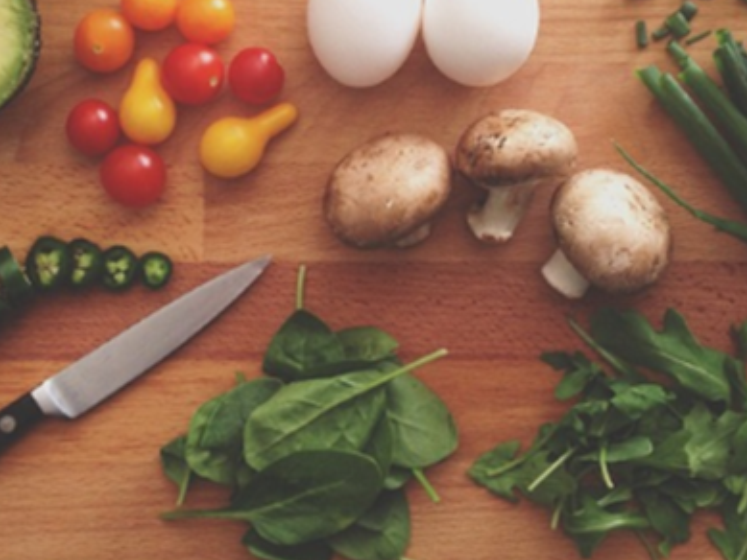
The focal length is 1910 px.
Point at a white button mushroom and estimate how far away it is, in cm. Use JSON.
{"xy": [511, 165], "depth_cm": 68.7}
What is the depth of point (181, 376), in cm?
72.6
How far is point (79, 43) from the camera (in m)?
0.719
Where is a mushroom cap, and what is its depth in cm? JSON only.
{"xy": [386, 188], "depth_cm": 69.2}
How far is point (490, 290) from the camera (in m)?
0.728
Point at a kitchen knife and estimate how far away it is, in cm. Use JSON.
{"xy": [47, 401], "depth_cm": 71.9}
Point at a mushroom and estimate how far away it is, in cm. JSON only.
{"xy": [605, 234], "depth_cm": 68.9}
